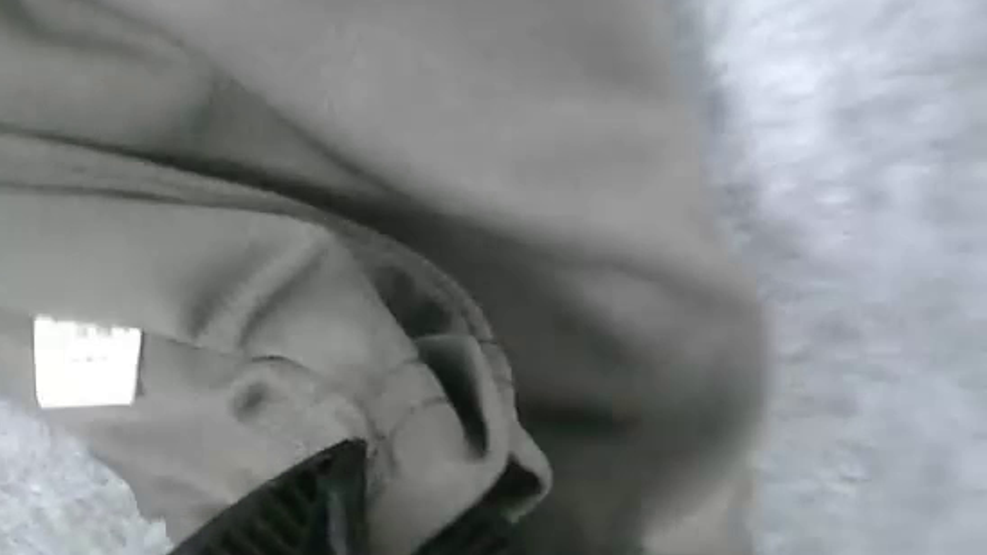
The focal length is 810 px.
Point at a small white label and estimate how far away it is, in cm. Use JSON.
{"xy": [89, 363], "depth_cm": 15.4}
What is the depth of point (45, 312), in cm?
14.8
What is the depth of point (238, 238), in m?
0.14
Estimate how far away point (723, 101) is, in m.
0.14
